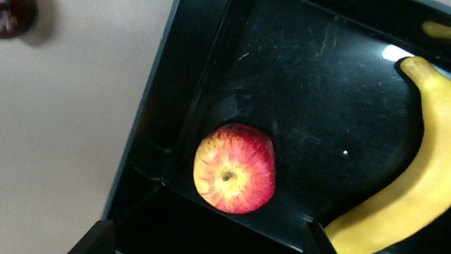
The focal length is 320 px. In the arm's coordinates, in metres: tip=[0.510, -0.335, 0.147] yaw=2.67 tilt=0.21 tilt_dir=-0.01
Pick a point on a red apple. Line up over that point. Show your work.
Red apple: pixel (235, 179)
Where the gripper would land: (236, 178)
Error right in the image ≈ -0.001 m
Error up in the image ≈ 0.000 m
Image right, in the arm's axes = (cos(yaw), sin(yaw)) = (cos(2.67), sin(2.67)) = (-0.891, 0.454)
Image up, in the arm's axes = (-sin(yaw), cos(yaw)) = (-0.454, -0.891)
Move = error right × image right + error up × image up = -0.001 × (-0.891, 0.454) + 0.000 × (-0.454, -0.891) = (0.001, 0.000) m
New position = tip + move = (0.510, -0.335) + (0.001, 0.000) = (0.511, -0.335) m
Length of the move = √(0.001² + 0.000²) = 0.001 m
Lined up already (within 0.02 m)? 0.001 < 0.02, so yes
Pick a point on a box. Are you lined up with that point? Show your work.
Box: pixel (161, 81)
Where the gripper would land: (236, 178)
Error right in the image ≈ -0.046 m
Error up in the image ≈ 0.077 m
Image right, in the arm's axes = (cos(yaw), sin(yaw)) = (cos(2.67), sin(2.67)) = (-0.891, 0.454)
Image up, in the arm's axes = (-sin(yaw), cos(yaw)) = (-0.454, -0.891)
Move = error right × image right + error up × image up = -0.046 × (-0.891, 0.454) + 0.077 × (-0.454, -0.891) = (0.006, -0.089) m
New position = tip + move = (0.510, -0.335) + (0.006, -0.089) = (0.516, -0.424) m
Length of the move = √(0.006² + (-0.089)²) = 0.089 m
Lined up (within 0.02 m)? 0.089 ≥ 0.02, so no
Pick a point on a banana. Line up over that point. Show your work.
Banana: pixel (434, 181)
Where the gripper would land: (236, 178)
Error right in the image ≈ 0.149 m
Error up in the image ≈ -0.005 m
Image right, in the arm's axes = (cos(yaw), sin(yaw)) = (cos(2.67), sin(2.67)) = (-0.891, 0.454)
Image up, in the arm's axes = (-sin(yaw), cos(yaw)) = (-0.454, -0.891)
Move = error right × image right + error up × image up = 0.149 × (-0.891, 0.454) + (-0.005) × (-0.454, -0.891) = (-0.130, 0.072) m
New position = tip + move = (0.510, -0.335) + (-0.130, 0.072) = (0.380, -0.263) m
Length of the move = √((-0.130)² + 0.072²) = 0.149 m
Lined up already (within 0.02 m)? 0.149 ≥ 0.02, so no
